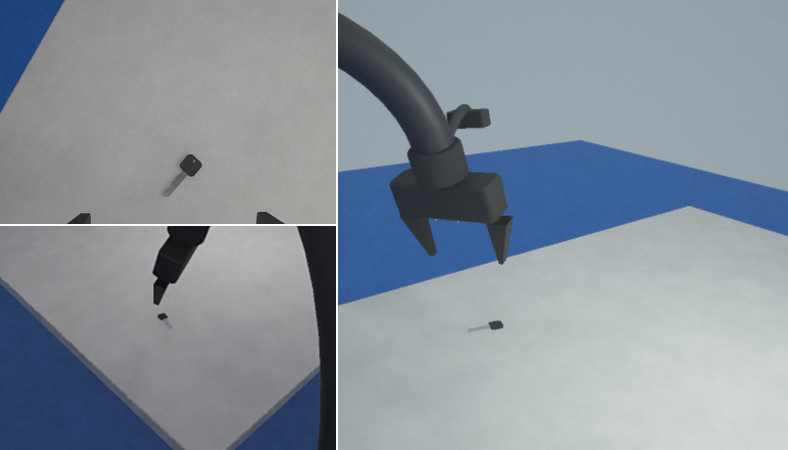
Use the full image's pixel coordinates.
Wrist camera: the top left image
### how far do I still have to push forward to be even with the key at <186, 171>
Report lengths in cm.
roughly 10.8 centimeters

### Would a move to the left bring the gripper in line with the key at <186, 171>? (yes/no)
no

